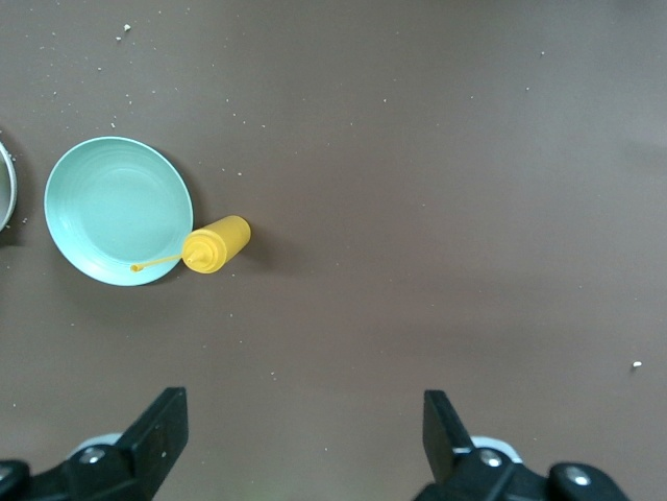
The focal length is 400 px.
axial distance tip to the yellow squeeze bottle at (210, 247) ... 26.7 cm
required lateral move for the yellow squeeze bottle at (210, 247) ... left
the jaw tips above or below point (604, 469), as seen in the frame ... above
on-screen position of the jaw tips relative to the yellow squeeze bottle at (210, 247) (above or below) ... below
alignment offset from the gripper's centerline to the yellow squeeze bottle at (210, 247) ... left by 12.0 cm, then up by 3.4 cm
